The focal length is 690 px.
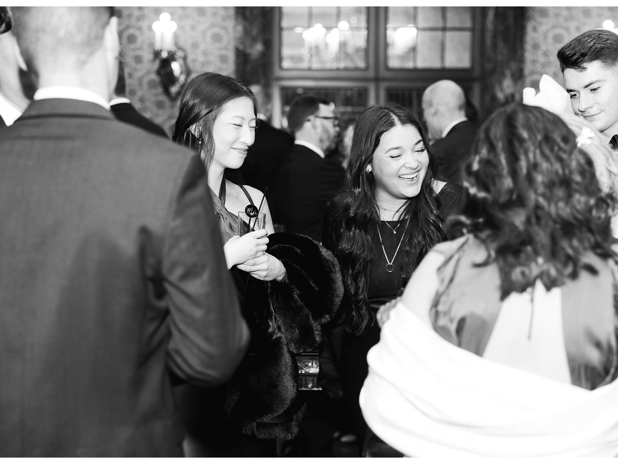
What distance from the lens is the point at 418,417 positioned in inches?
56.5

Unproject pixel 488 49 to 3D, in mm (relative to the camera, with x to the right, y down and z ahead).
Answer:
(1875, -1901, 7177)

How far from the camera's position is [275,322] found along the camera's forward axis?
2.18 metres

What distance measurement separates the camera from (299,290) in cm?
223

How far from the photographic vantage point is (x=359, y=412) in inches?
93.4

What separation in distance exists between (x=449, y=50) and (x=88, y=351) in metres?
6.94

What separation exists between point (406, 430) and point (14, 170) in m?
0.92

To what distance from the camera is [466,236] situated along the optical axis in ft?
4.67

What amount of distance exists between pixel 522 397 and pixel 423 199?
118cm

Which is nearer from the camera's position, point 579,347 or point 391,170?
point 579,347

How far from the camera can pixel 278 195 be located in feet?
14.2

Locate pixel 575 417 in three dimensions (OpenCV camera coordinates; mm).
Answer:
(527, 367, 1362)

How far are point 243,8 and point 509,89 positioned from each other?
2.67 metres

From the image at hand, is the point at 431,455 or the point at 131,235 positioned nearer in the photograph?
the point at 131,235

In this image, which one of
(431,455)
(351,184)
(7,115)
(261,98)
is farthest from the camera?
(261,98)

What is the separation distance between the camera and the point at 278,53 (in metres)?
7.49

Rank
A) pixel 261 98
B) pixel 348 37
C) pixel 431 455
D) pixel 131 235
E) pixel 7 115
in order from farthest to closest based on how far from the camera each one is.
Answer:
1. pixel 348 37
2. pixel 261 98
3. pixel 7 115
4. pixel 431 455
5. pixel 131 235

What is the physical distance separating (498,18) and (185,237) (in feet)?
20.5

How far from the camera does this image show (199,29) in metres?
6.60

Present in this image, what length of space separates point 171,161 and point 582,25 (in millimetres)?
6039

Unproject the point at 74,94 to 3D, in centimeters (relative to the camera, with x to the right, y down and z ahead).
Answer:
(-44, -26, 129)

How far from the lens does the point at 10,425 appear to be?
1268mm

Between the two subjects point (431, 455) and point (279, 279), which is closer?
point (431, 455)
